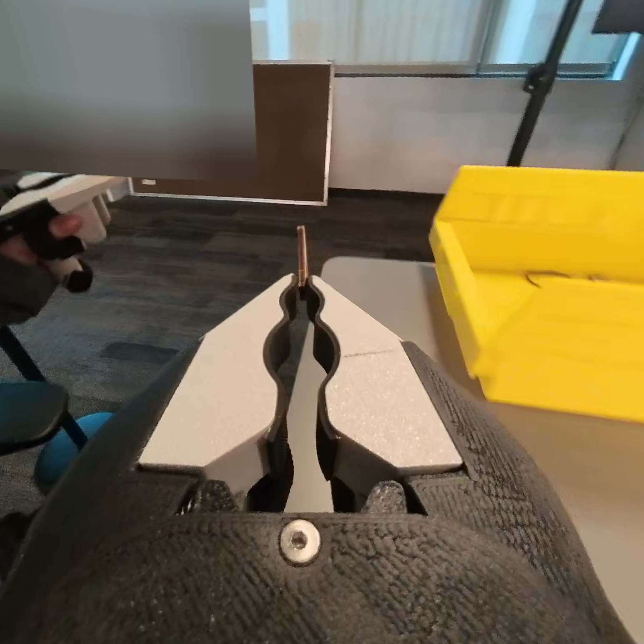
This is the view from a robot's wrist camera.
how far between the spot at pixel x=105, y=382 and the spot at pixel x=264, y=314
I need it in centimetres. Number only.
124.1

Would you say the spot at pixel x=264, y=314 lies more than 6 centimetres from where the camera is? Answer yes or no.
yes

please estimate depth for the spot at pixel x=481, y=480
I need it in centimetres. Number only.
6.5

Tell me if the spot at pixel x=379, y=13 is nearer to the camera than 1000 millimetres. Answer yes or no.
no

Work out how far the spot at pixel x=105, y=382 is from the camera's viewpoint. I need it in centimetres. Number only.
110.0

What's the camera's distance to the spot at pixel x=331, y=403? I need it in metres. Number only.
0.078

